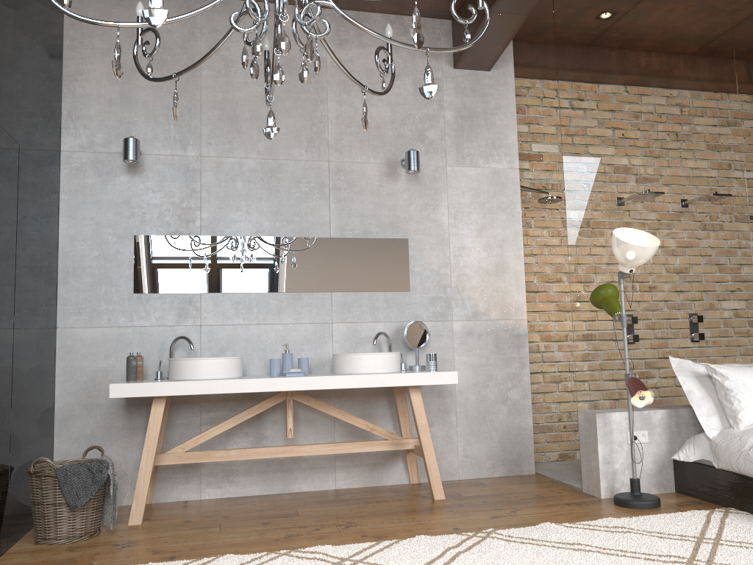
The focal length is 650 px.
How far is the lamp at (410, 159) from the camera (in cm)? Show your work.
Edge pixels: (410, 149), (410, 173)
True span ≈ 17.1 cm
Span in the image = 173 − 149 = 24 px
Distance from the camera = focal length × true span ÷ span in the image = 650 × 17.1 ÷ 24 = 463.1 cm
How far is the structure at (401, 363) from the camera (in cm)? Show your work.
Edge pixels: (381, 331), (395, 372)
True span ≈ 28.9 cm
Span in the image = √((395 − 381)² + (372 − 331)²) = 43 px
Distance from the camera = focal length × true span ÷ span in the image = 650 × 28.9 ÷ 43 = 436.9 cm
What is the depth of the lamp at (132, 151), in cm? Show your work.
Edge pixels: (131, 136), (131, 163)
True span ≈ 17.2 cm
Span in the image = 163 − 136 = 27 px
Distance from the camera = focal length × true span ÷ span in the image = 650 × 17.2 ÷ 27 = 414.1 cm
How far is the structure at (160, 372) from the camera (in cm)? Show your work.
Edge pixels: (192, 341), (154, 379)
True span ≈ 33.1 cm
Span in the image = √((192 − 154)² + (379 − 341)²) = 54 px
Distance from the camera = focal length × true span ÷ span in the image = 650 × 33.1 ÷ 54 = 398.4 cm
